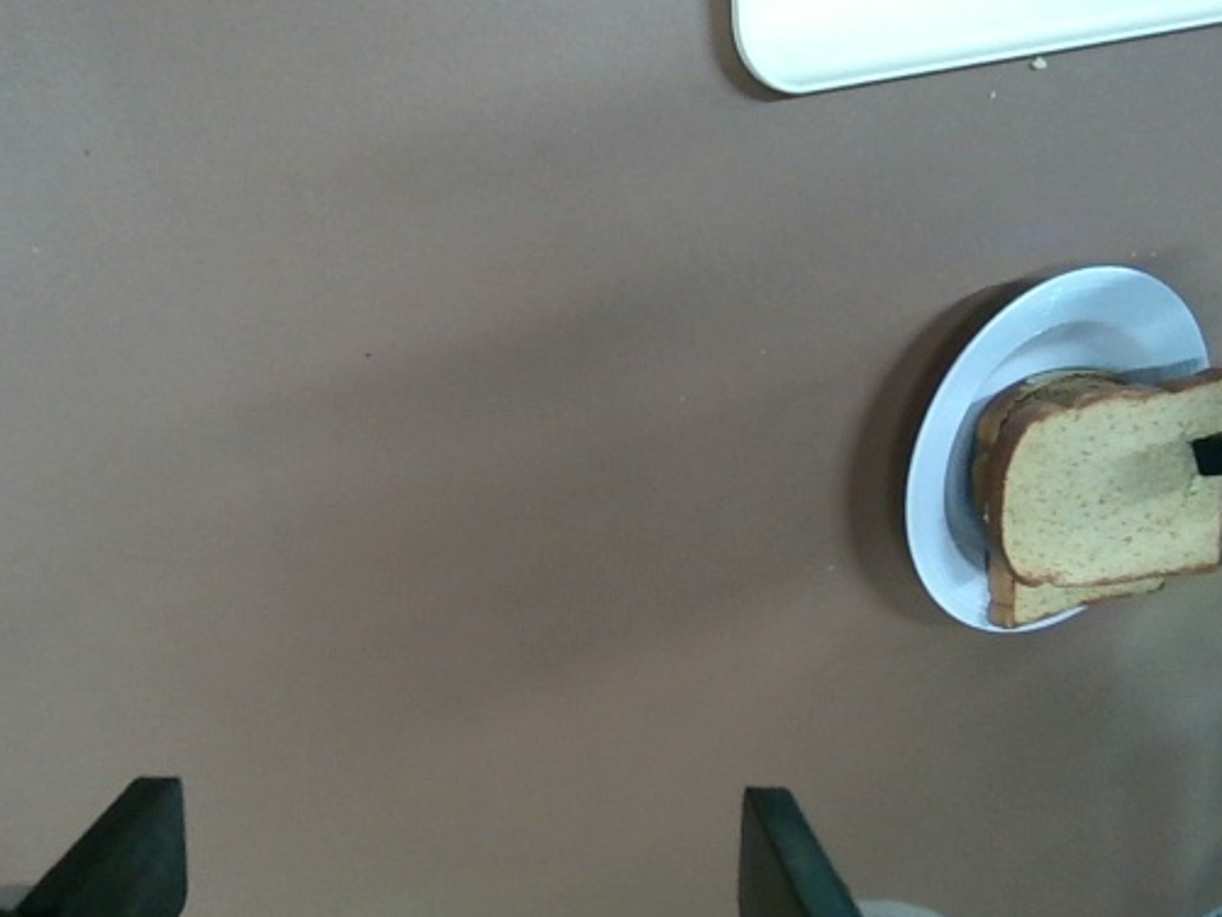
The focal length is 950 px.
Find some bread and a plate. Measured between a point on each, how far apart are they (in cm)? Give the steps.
Bread: at (1093, 496), depth: about 51.9 cm
Plate: at (1093, 318), depth: about 52.6 cm
Offset across the image: about 10.0 cm
Depth offset = 52.6 - 51.9 = 0.7 cm
Straight-line distance = sqrt(offset across the image^2 + depth offset^2) = sqrt(10.0^2 + 0.7^2) = 10.0 cm
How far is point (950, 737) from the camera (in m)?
0.64
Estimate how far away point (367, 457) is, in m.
0.45
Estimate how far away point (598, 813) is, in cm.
55.9
